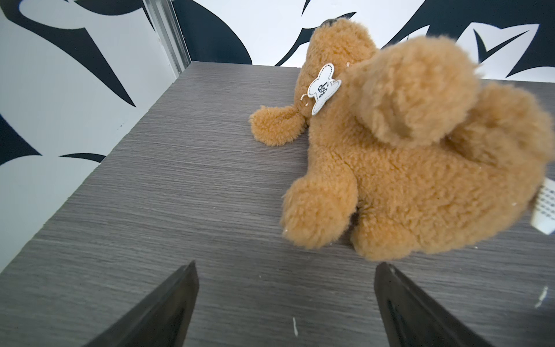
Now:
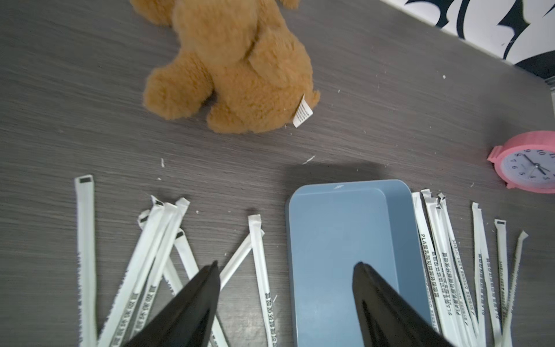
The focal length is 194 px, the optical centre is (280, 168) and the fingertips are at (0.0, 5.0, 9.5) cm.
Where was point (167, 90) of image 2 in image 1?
[321, 203]
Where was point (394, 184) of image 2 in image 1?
out of view
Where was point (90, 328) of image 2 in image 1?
out of view
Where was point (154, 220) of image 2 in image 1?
out of view
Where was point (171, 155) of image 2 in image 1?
[306, 310]
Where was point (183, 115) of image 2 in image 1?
[333, 239]
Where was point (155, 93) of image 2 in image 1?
[306, 211]
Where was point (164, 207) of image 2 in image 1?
out of view
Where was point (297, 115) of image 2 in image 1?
[543, 210]
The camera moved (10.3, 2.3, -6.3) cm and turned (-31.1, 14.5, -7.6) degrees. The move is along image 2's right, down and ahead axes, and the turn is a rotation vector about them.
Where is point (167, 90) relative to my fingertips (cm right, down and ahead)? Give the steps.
Same point in image 1: (321, 203)
Lens distortion: small
With the camera's turn undone = (321, 203) rotated by (31.1, -14.5, 7.6) degrees = (273, 96)
Disparity in x = 273 − 167 = 106 px
Pixels from centre = 273 − 280 = -7 px
Depth = (focal length × move right − pixels from centre × move ahead) ÷ disparity = (194 × 10.3 − (-7) × (-6.3)) ÷ 106 = (1998.2 − 44.1) ÷ 106 = 1954.1 ÷ 106 = 18.4 cm
Right of the camera ≈ -10.8 cm
Down from the camera ≈ -7.0 cm
Offset = (right, down, depth) − fingertips = (-10.8, -7.0, 18.4) − (0.0, 5.0, 9.5) = (-10.8, -12.0, 8.9) cm
Is that point where the fingertips would close? no
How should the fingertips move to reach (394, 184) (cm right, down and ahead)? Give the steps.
Same point in image 1: out of view, so can't triangulate
Estimated depth ≈ 27.7 cm
Right of the camera = (x − centre x) × depth ÷ focal length = (394 − 280) × 27.7 ÷ 194 = 16.3 cm
Down from the camera = (y − centre y) × depth ÷ focal length = (184 − 168) × 27.7 ÷ 194 = 2.3 cm
Offset = (right, down, depth) − fingertips = (16.3, 2.3, 27.7) − (0.0, 5.0, 9.5) = (16.3, -2.7, 18.2) cm
Is that point where the fingertips would close? no
